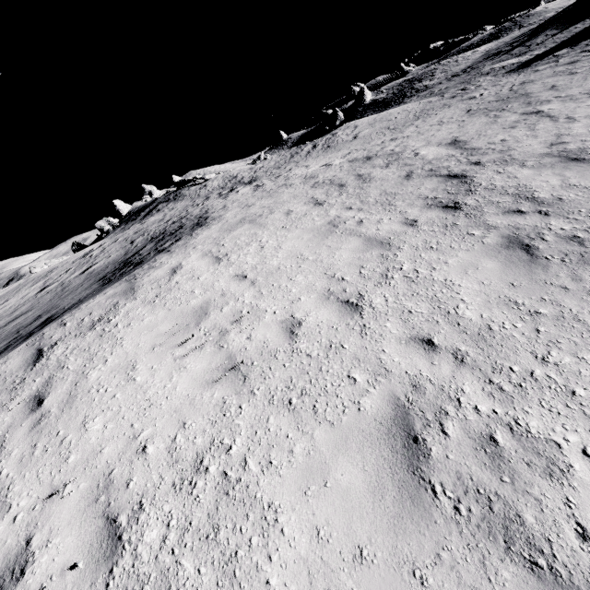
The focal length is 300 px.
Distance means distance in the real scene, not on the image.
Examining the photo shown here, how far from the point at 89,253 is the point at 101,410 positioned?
21978 mm

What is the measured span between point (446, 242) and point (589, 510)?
4454mm

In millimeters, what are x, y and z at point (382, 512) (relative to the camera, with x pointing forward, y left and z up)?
(2643, -780, -1945)

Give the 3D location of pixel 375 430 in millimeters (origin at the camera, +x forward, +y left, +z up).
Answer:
(3215, -879, -1482)

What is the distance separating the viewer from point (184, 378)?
4.50 m

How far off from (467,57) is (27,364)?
6272cm

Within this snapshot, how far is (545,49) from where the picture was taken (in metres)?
22.3

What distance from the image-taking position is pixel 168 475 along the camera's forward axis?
3.34 meters

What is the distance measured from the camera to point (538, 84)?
46.8 feet

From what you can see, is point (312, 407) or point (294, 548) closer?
point (294, 548)

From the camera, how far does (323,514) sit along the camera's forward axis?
2.72 metres

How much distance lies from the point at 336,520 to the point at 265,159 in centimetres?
7186

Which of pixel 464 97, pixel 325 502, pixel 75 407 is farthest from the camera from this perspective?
pixel 464 97

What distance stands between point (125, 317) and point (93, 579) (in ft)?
14.4

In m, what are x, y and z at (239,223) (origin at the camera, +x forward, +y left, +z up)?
(10.31, 1.95, 2.50)

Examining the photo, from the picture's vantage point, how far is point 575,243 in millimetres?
4746

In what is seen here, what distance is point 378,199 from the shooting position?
8.92 meters

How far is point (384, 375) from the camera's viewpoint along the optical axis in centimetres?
374

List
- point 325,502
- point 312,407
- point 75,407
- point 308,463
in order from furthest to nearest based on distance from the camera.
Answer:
point 75,407 → point 312,407 → point 308,463 → point 325,502

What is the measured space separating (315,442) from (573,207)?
6.40 metres

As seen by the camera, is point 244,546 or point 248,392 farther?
point 248,392

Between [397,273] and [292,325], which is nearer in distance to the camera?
[292,325]

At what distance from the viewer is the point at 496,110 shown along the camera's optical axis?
1348cm
